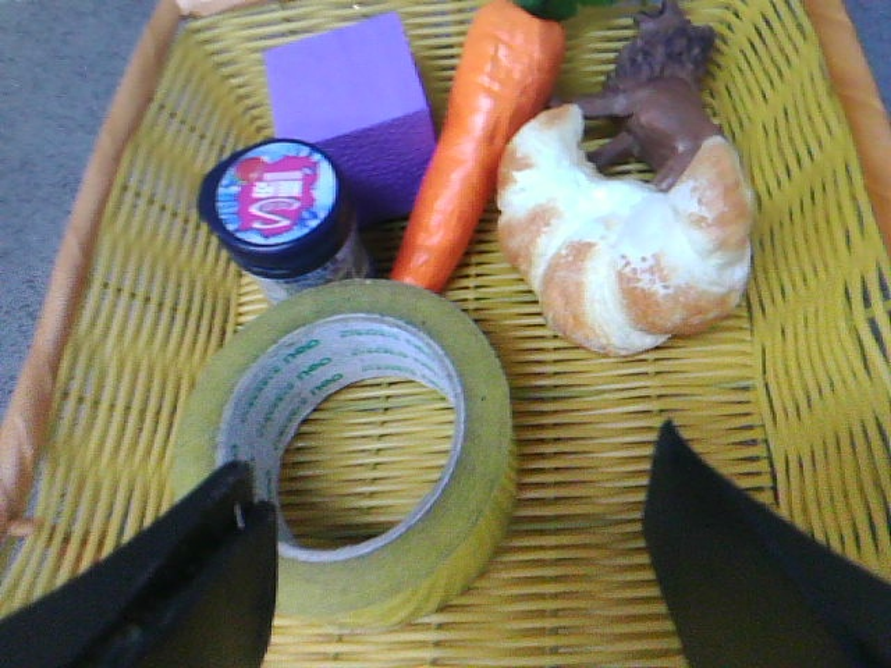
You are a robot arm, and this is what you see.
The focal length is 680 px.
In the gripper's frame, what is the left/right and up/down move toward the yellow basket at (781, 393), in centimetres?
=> 11.7 centimeters right, then 4.0 centimeters down.
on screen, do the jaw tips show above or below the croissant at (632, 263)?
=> Below.
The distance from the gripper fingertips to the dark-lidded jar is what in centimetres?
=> 15.0 centimeters.
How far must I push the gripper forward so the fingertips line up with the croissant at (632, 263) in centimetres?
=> 12.1 centimeters.
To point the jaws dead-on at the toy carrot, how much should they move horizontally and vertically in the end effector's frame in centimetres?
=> 2.5 centimeters right, then 7.7 centimeters up.
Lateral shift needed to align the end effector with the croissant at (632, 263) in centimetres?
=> 5.9 centimeters right.
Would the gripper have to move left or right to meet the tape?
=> Left.
